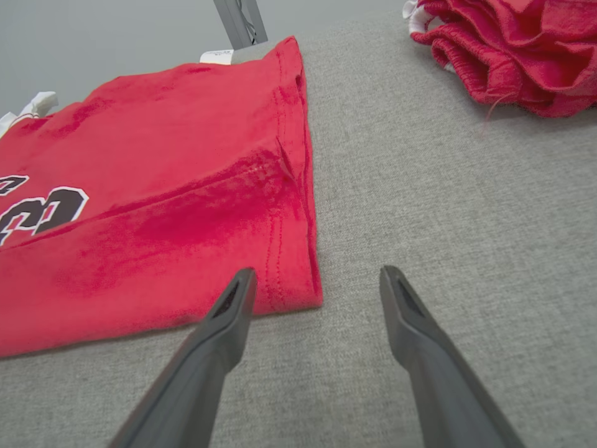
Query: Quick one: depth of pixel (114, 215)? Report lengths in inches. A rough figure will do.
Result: That's 6 in.
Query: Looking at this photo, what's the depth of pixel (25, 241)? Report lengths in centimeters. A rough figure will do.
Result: That's 17 cm.
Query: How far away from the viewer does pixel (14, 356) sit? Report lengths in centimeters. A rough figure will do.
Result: Estimated at 14 cm.
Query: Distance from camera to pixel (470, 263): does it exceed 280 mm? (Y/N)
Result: N.
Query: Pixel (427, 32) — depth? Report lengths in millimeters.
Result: Roughly 194 mm.
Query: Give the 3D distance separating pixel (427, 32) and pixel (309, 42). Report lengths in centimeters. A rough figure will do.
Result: It's about 12 cm.
